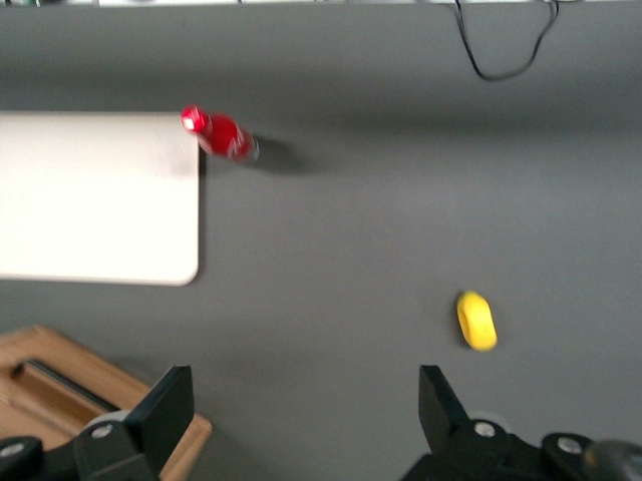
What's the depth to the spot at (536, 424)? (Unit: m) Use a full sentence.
The range from the camera to the spot at (536, 424) is 0.603 metres.

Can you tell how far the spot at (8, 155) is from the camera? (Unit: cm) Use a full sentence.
From the viewpoint of this photo, the spot at (8, 155) is 63.3 centimetres away.

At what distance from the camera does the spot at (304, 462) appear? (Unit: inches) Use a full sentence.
The depth of the spot at (304, 462) is 24.8 inches.

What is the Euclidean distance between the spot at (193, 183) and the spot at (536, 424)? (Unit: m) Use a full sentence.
From the spot at (193, 183) to the spot at (536, 424) it is 0.663 metres.

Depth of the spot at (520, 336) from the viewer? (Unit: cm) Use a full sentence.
The z-distance from the camera to the spot at (520, 336) is 59.6 centimetres.

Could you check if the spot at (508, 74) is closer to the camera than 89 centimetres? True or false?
true

